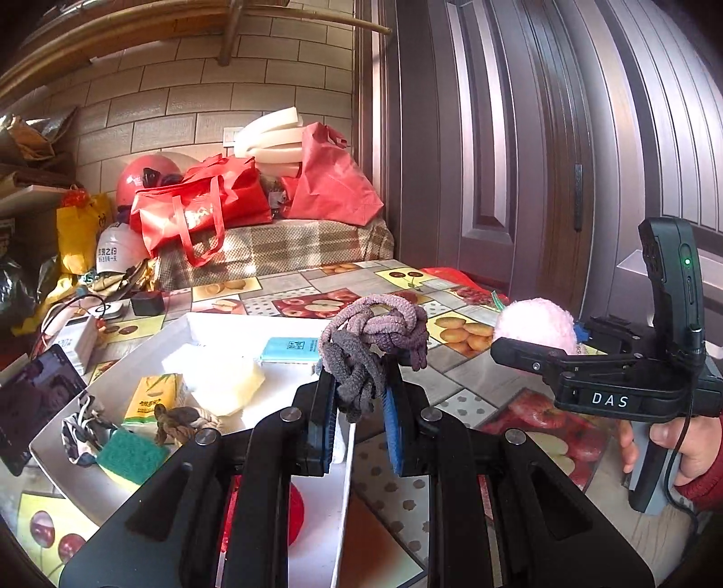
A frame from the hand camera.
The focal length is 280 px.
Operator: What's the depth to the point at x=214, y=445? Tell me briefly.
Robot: 6.2 cm or so.
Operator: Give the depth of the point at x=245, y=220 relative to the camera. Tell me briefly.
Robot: The depth is 71.2 cm.
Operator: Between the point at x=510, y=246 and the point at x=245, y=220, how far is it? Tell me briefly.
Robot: Just about 76.7 cm.
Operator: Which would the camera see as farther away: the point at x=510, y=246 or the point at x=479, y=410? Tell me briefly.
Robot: The point at x=510, y=246 is the farther one.
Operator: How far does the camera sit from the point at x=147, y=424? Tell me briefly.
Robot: The point at x=147, y=424 sits about 15.5 cm away.
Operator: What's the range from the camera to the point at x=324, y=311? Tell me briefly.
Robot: Roughly 46.1 cm from the viewpoint.
